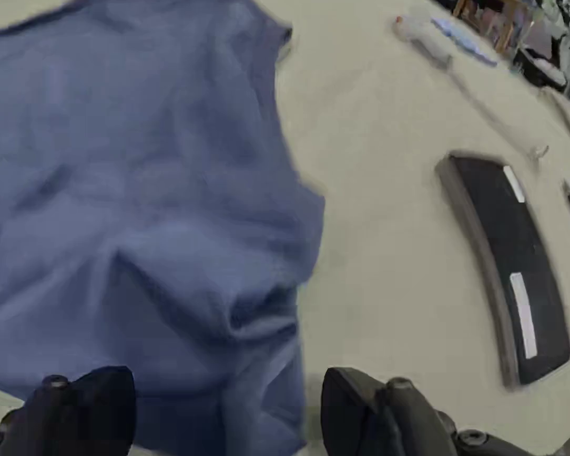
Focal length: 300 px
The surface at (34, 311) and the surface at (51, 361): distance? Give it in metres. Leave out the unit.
0.035

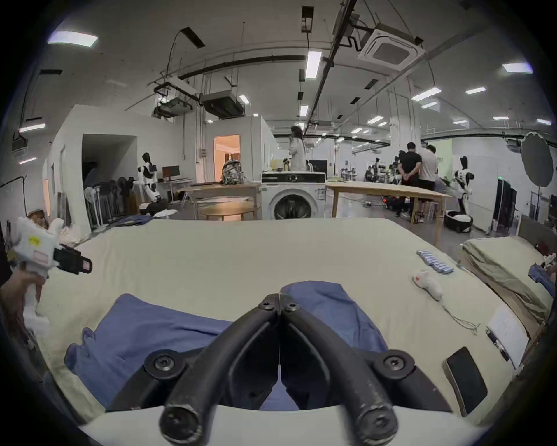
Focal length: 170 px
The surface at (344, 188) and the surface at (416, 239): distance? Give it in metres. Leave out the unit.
0.882

